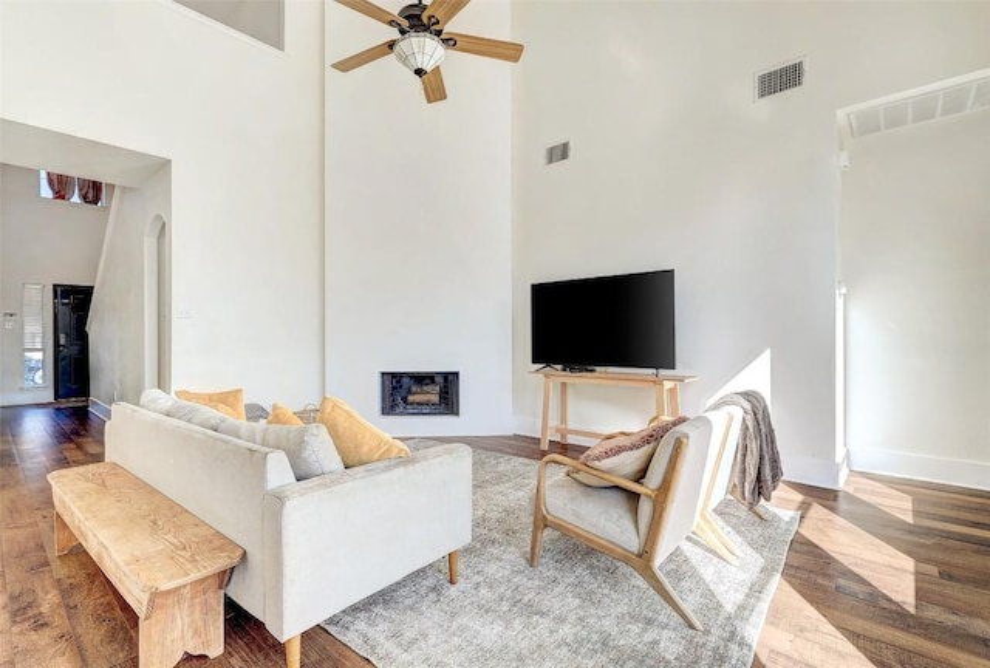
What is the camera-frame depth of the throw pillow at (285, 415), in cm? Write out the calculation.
Opposite edges: (266, 420), (304, 423)
True span across the line of sight: about 17.2 cm
Apparent span = sqrt((304 - 266)^2 + (423 - 420)^2) = 38 px
Focal length: about 460 px
Distance = focal length * true span / apparent span = 460 * 17.2 / 38 = 208.2 cm
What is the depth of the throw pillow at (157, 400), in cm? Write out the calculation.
Opposite edges: (141, 393), (169, 408)
True span across the line of sight: about 17.6 cm
Apparent span = sqrt((169 - 141)^2 + (408 - 393)^2) = 32 px
Distance = focal length * true span / apparent span = 460 * 17.6 / 32 = 253.0 cm
